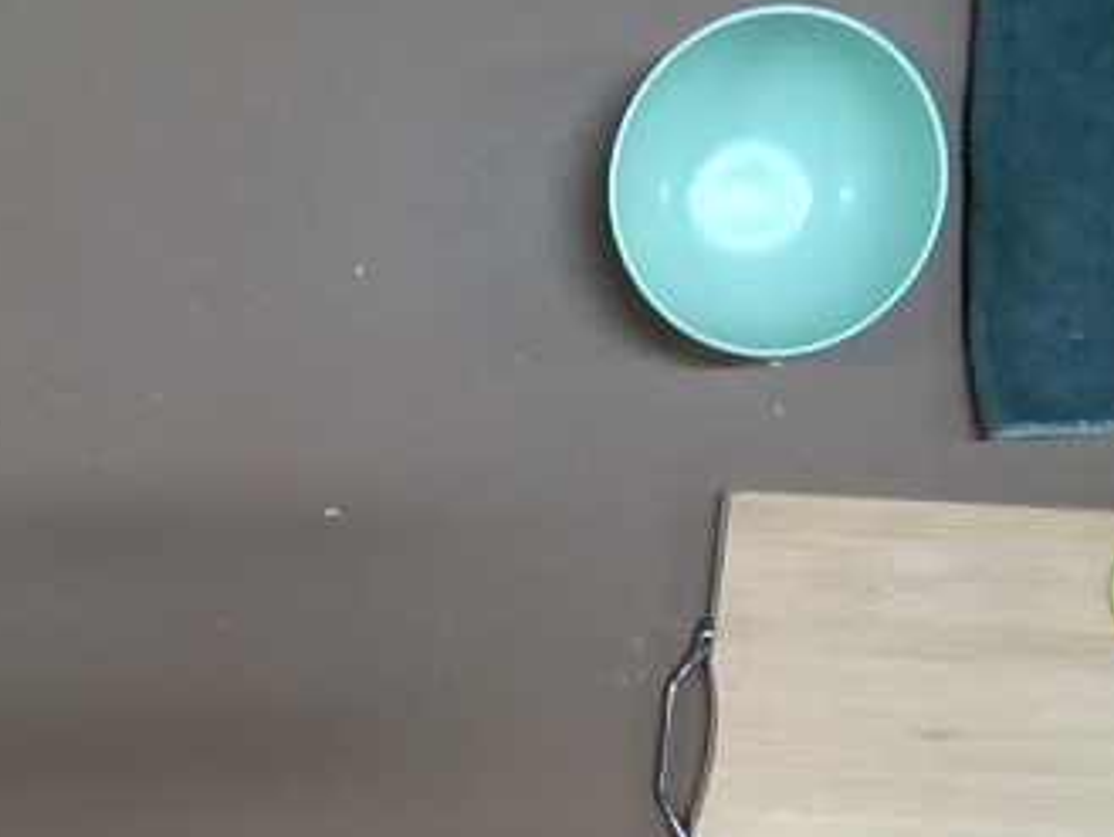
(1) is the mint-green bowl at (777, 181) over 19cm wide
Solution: No.
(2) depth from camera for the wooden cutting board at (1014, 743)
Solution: Approx. 60.4cm.
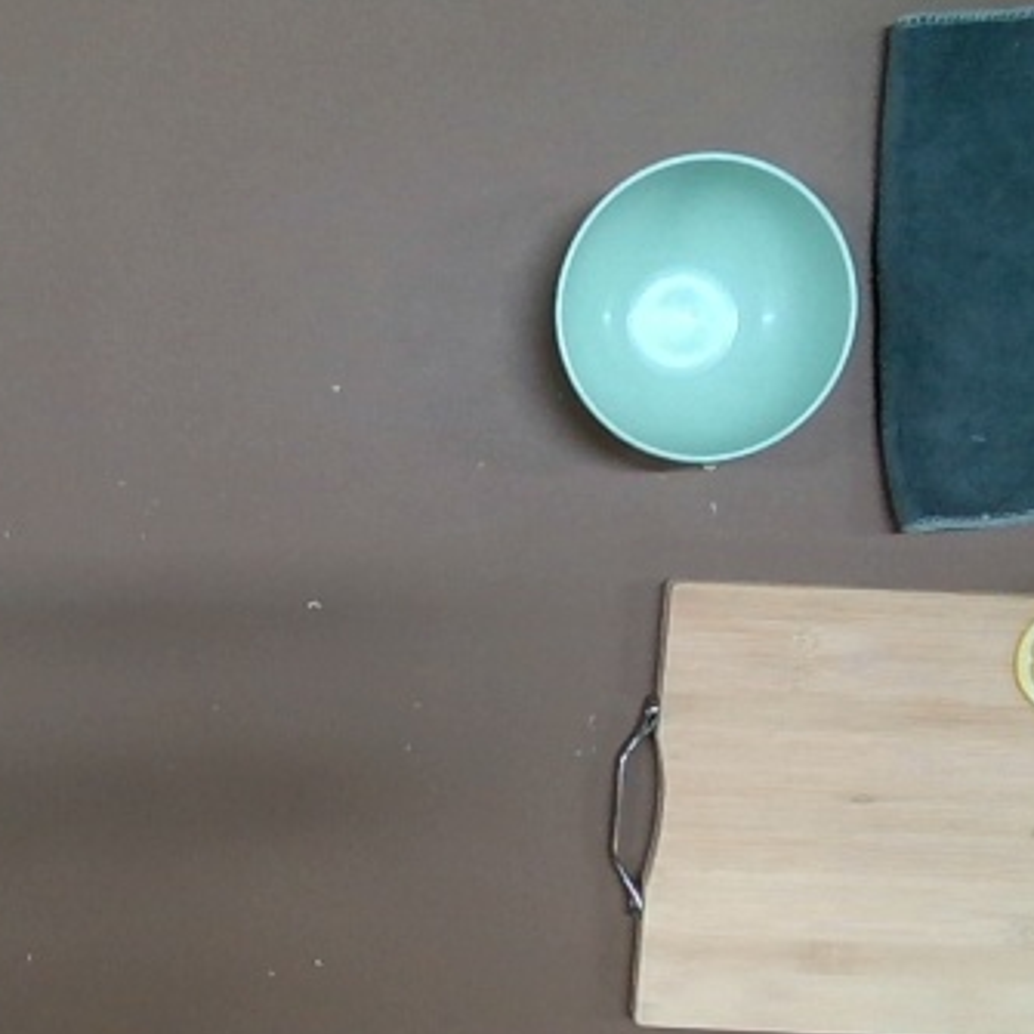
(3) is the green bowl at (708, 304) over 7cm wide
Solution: Yes.
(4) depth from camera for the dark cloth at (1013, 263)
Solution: Approx. 56.8cm.
